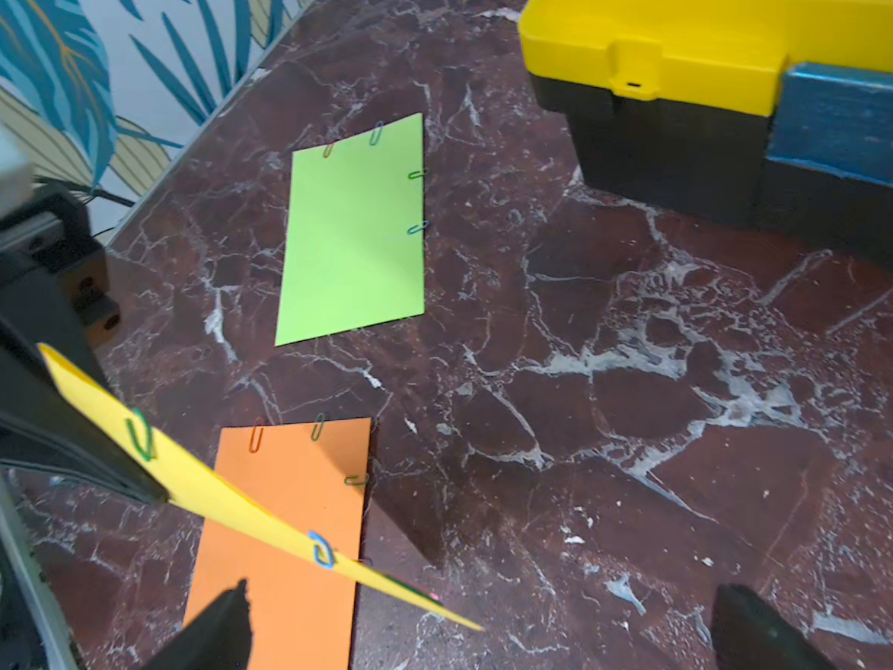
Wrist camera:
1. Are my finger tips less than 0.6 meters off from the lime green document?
yes
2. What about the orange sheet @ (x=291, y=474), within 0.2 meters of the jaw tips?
no
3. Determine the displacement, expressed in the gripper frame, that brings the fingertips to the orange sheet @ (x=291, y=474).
left: 0.153 meters, then down: 0.199 meters, then forward: 0.253 meters
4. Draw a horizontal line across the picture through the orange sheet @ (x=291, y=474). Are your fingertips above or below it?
below
